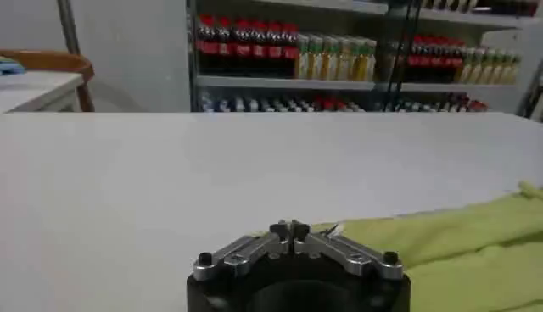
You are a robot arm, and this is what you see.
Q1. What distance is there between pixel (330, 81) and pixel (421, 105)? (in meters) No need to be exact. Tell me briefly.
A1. I get 0.7 m.

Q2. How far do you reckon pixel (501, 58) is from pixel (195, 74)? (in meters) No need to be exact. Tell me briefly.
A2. I'd say 1.7 m.

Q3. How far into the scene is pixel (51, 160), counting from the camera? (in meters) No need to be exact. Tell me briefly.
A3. It's roughly 0.4 m from the lens.

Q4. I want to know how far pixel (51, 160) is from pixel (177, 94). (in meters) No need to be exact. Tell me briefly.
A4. Best guess: 1.5 m.

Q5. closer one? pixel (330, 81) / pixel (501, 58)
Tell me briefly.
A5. pixel (330, 81)

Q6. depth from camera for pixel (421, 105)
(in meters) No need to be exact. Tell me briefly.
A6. Looks like 1.6 m.

